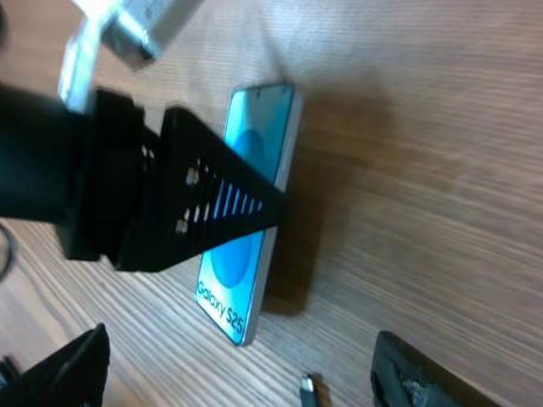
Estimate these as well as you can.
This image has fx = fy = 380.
Work out how far the gripper fingertips are from the phone at (263,116).
14.4 cm from the fingertips.
